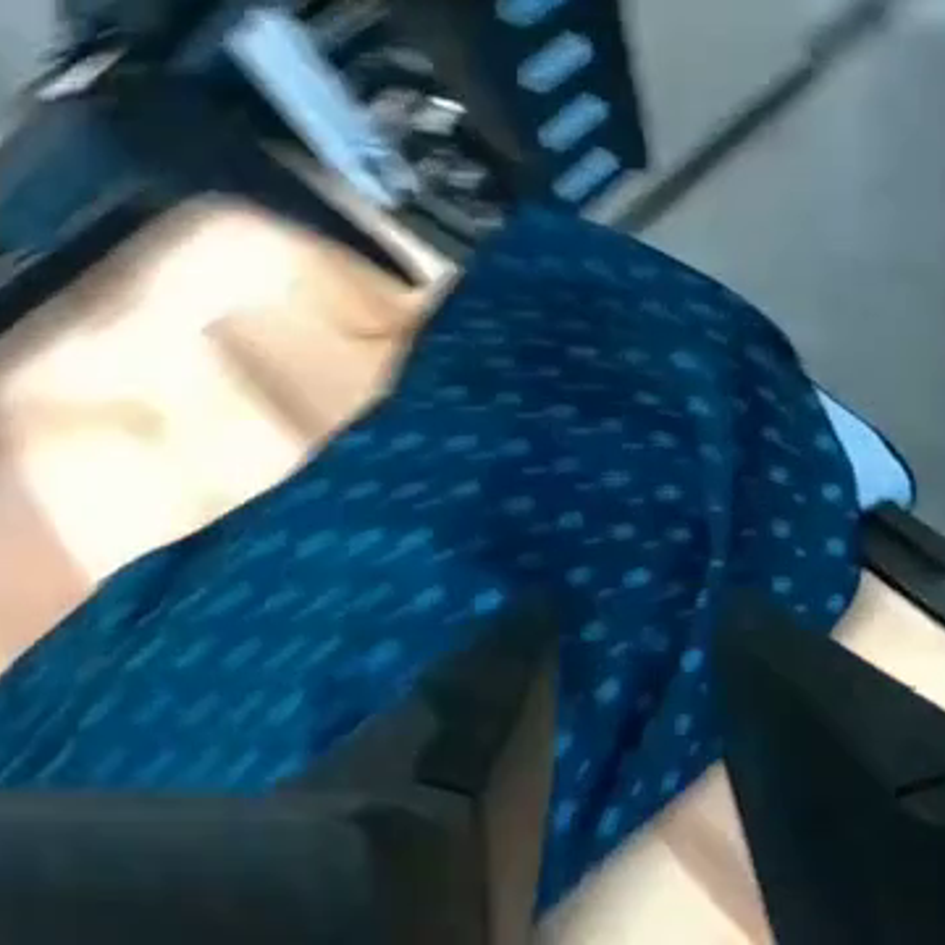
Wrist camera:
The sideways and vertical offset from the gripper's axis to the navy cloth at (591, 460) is 0.003 m left and 0.026 m down.
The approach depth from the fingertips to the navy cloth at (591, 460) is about 0.144 m.
